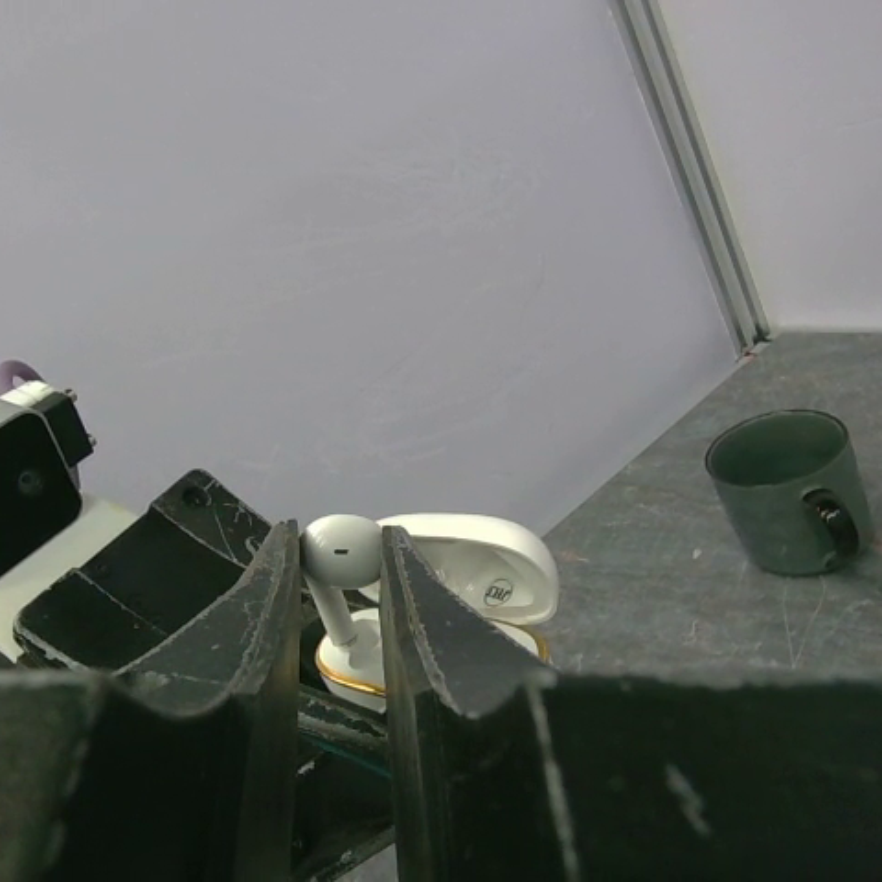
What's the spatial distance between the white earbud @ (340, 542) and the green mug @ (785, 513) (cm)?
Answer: 43.6
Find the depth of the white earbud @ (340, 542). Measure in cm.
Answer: 14.2
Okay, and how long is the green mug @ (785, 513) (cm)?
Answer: 11.8
